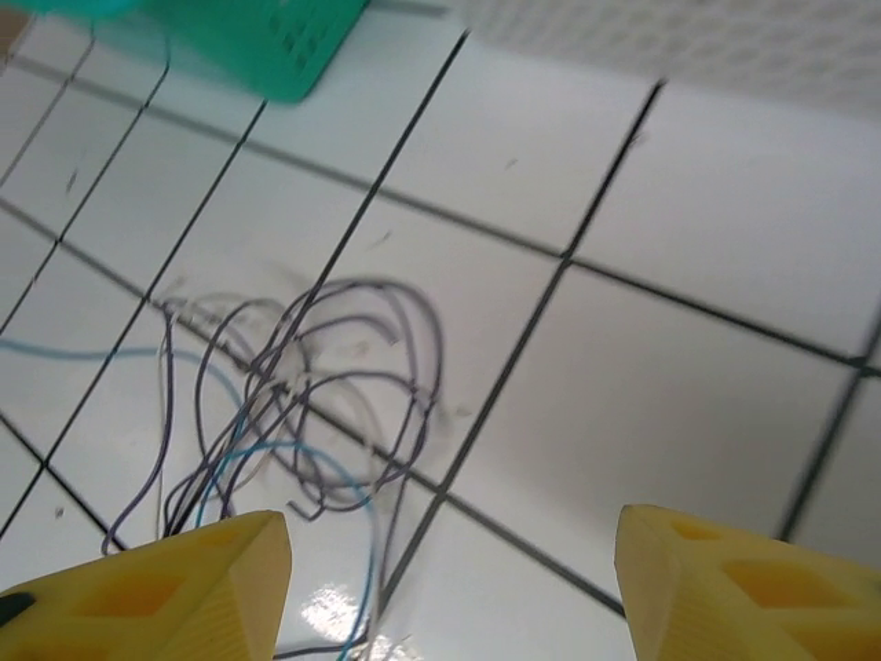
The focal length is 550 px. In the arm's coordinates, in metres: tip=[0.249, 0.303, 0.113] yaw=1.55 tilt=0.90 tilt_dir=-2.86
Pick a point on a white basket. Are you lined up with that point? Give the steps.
White basket: pixel (812, 51)
Where the gripper would land if lowered straight down: (561, 544)
Error right in the picture ≈ 0.095 m
Error up in the picture ≈ 0.131 m
Picture right, in the arm's axes = (cos(yaw), sin(yaw)) = (cos(1.55), sin(1.55)) = (0.021, 1.000)
Picture up, in the arm's axes = (-sin(yaw), cos(yaw)) = (-1.000, 0.021)
Move = error right × picture right + error up × picture up = 0.095 × (0.021, 1.000) + 0.131 × (-1.000, 0.021) = (-0.129, 0.098) m
New position = tip + move = (0.249, 0.303) + (-0.129, 0.098) = (0.120, 0.401) m
Distance to move = √((-0.129)² + 0.098²) = 0.162 m
Lined up (within 0.02 m)? 0.162 ≥ 0.02, so no
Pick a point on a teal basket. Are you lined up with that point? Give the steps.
Teal basket: pixel (273, 47)
Where the gripper would land if lowered straight down: (561, 544)
Error right in the picture ≈ -0.102 m
Error up in the picture ≈ 0.217 m
Picture right, in the arm's axes = (cos(yaw), sin(yaw)) = (cos(1.55), sin(1.55)) = (0.021, 1.000)
Picture up, in the arm's axes = (-sin(yaw), cos(yaw)) = (-1.000, 0.021)
Move = error right × picture right + error up × picture up = -0.102 × (0.021, 1.000) + 0.217 × (-1.000, 0.021) = (-0.219, -0.097) m
New position = tip + move = (0.249, 0.303) + (-0.219, -0.097) = (0.030, 0.206) m
Distance to move = √((-0.219)² + (-0.097)²) = 0.240 m
Lined up (within 0.02 m)? 0.240 ≥ 0.02, so no
